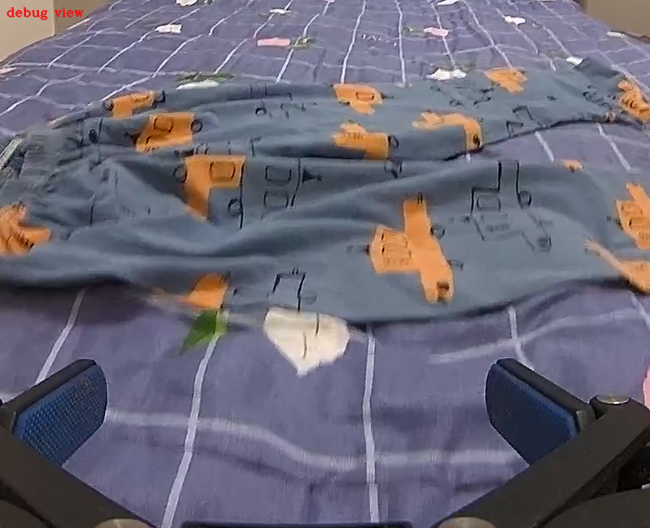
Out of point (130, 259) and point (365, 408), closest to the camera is point (365, 408).
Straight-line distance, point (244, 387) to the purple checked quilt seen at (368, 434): 0.052 m.
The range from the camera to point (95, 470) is 0.186 m.
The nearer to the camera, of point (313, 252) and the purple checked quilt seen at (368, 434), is the purple checked quilt seen at (368, 434).
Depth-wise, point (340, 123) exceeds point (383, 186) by 0.110 m.
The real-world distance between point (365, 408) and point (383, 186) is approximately 0.174 m.
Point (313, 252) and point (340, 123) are 0.184 m apart.
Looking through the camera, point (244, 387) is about 0.226 m away.
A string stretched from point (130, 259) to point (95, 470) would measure 0.108 m.
